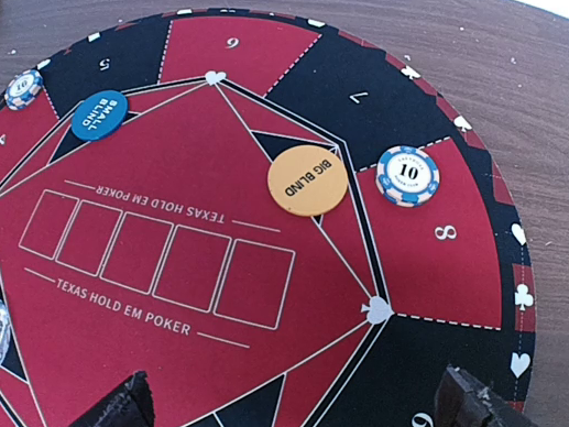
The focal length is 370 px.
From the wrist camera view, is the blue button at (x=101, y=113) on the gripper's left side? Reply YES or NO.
YES
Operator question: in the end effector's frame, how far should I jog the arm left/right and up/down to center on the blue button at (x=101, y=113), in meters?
left 0.147 / up 0.044
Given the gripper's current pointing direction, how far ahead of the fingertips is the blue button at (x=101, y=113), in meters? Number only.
0.197
